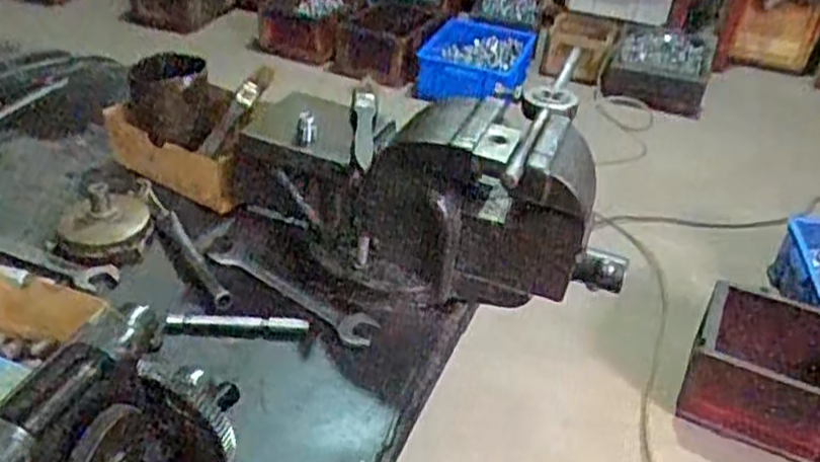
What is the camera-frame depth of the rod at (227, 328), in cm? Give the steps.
Edges: (164, 324), (309, 329)
Physical size parallel to the image plane ~ 11.2 cm
Apparent size = sqrt((309 - 164)**2 + (329 - 324)**2) = 145 px
Focal length ~ 740 px
Distance from the camera = focal length * physical size / apparent size = 740 * 11.2 / 145 = 57.2 cm
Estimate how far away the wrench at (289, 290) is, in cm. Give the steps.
Edges: (208, 251), (371, 342)
Physical size parallel to the image plane ~ 15.5 cm
Apparent size = sqrt((371 - 208)**2 + (342 - 251)**2) = 187 px
Distance from the camera = focal length * physical size / apparent size = 740 * 15.5 / 187 = 61.3 cm
